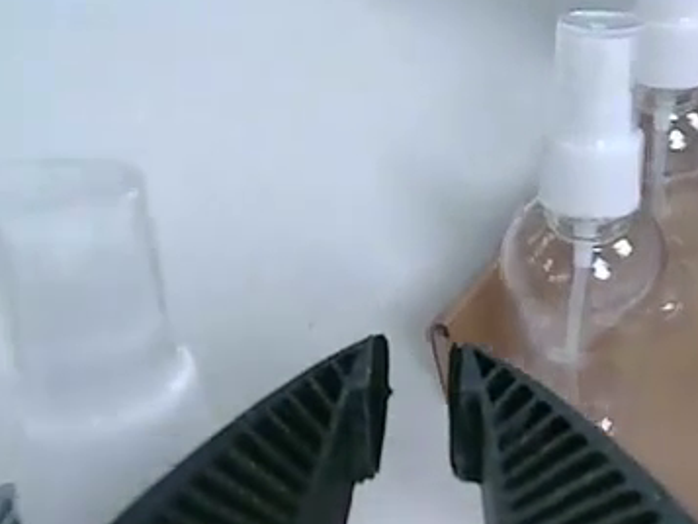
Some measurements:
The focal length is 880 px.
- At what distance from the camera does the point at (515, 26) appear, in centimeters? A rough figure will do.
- 46 centimeters
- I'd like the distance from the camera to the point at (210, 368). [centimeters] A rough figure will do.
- 35 centimeters
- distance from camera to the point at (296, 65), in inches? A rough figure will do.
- 18 inches
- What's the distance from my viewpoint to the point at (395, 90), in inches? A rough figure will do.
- 17 inches
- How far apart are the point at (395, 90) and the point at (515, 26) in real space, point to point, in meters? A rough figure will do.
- 0.08 meters
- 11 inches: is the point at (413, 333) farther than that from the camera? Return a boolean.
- true
